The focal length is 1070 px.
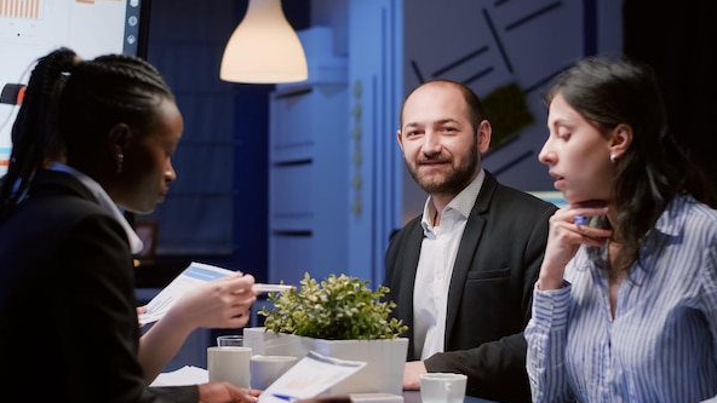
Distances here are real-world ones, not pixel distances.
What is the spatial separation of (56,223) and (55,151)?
0.20 metres

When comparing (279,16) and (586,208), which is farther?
(279,16)

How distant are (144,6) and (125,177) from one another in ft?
3.84

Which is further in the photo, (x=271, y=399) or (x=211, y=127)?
(x=211, y=127)

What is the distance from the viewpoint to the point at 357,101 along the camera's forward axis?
22.0ft

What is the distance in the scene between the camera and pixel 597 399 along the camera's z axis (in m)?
2.15

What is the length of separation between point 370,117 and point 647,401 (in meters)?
4.59

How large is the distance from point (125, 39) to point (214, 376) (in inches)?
40.1

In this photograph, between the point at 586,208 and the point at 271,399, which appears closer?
the point at 271,399

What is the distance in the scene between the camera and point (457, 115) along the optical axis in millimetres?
3176

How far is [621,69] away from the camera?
7.13 feet

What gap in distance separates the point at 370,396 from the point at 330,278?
0.79 feet

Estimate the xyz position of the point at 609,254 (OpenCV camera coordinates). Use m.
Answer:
(0.51, 0.11, 2.19)

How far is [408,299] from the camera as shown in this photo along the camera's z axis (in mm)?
3065

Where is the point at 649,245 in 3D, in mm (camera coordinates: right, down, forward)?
(570, 85, 2098)

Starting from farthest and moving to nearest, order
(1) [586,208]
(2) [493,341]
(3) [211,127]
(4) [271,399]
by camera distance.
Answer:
(3) [211,127]
(2) [493,341]
(1) [586,208]
(4) [271,399]

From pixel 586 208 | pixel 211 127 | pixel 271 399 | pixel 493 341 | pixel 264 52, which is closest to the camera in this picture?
pixel 271 399

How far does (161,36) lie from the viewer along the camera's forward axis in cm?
734

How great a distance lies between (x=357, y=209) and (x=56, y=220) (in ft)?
17.2

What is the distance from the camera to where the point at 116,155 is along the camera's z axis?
168 cm

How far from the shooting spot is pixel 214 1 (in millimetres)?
7432

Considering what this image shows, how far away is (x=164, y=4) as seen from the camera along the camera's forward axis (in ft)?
24.2

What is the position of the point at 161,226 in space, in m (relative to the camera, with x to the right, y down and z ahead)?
(-1.34, 0.17, 7.30)
